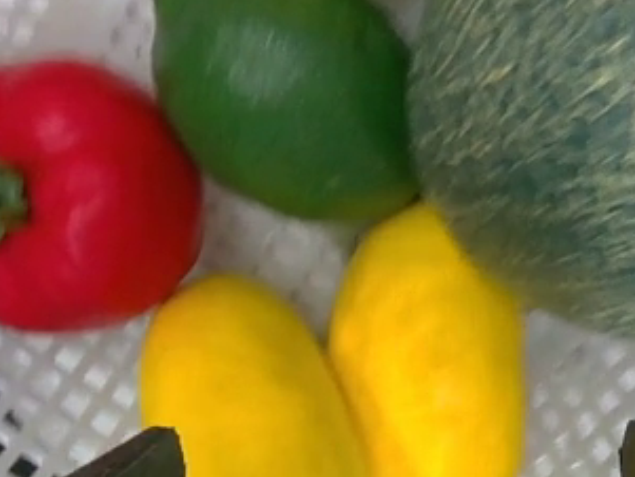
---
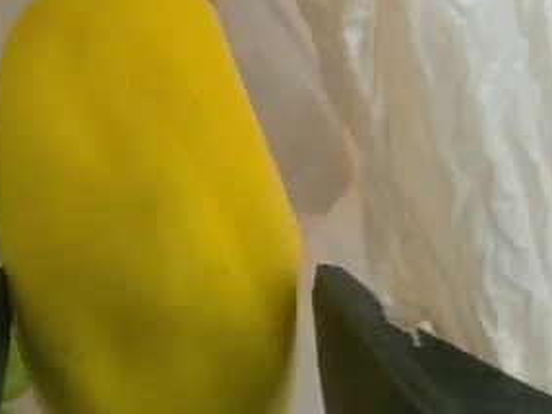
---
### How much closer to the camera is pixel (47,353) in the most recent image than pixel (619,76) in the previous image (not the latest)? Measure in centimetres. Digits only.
2.6

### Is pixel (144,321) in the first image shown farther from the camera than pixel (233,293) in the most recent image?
Yes

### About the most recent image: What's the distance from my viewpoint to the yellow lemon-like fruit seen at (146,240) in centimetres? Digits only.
12.1

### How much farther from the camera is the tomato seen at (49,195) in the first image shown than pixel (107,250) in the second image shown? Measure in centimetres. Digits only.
10.5

